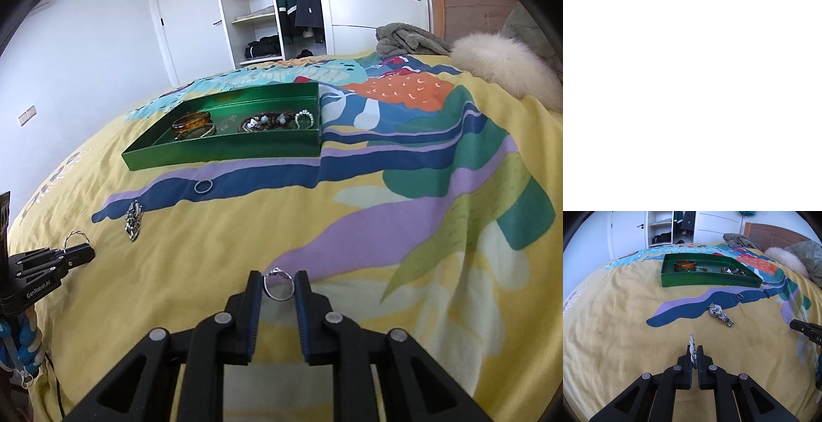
- For the log: distance between the silver watch @ <719, 314> and the grey blanket @ <739, 241> in millimeters? Leave out the unit.
= 873
- Let me check the distance from point <618, 375> to the green tray @ <709, 280>. Report lengths in millimeters. Leave out the unit.
= 256
- What is the distance between the camera and the grey blanket @ <739, 241> in millimeters? Leave out the unit.
= 587
- Distance between point <733, 247> and point <760, 383> please
Report lengths in millimeters. Leave out the unit.
= 923
- For this image, is the silver watch @ <719, 314> less than 70 mm away from the camera?
= no
- camera distance: the green tray @ <709, 280> less than point <618, 375>?
= no
- How far is point <744, 288> from me, looking through this camera in millimeters? Leave out the unit.
= 242
- What's nearer the camera in this picture, point <636, 312> or point <733, 247>?
= point <636, 312>
